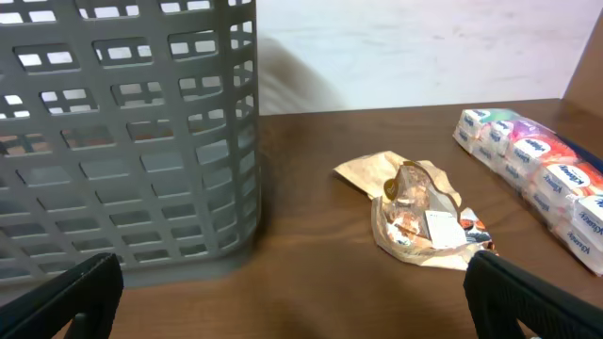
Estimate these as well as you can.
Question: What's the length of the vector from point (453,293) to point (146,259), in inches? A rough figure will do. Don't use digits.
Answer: Ten inches

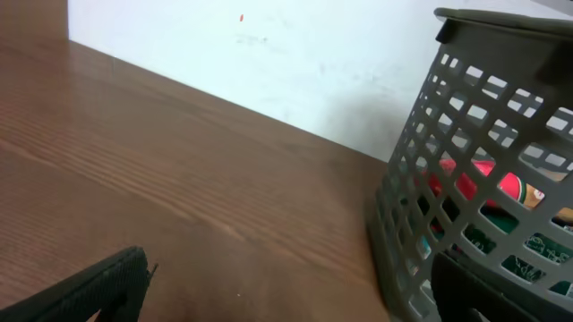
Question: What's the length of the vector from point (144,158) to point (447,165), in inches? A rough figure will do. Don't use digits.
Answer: Fourteen inches

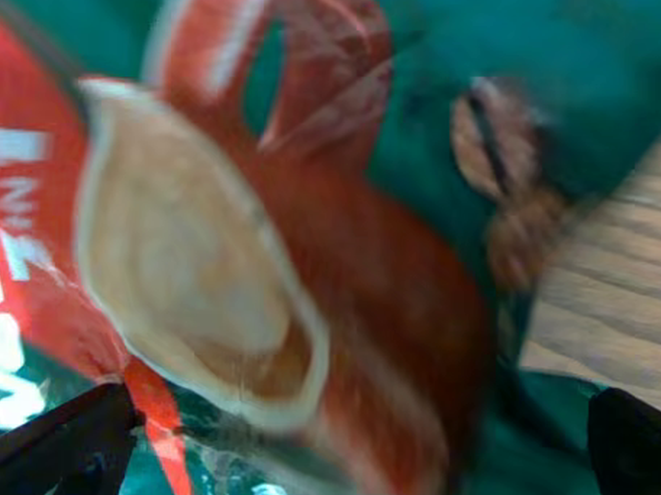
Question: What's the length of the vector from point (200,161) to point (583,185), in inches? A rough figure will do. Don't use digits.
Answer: Five inches

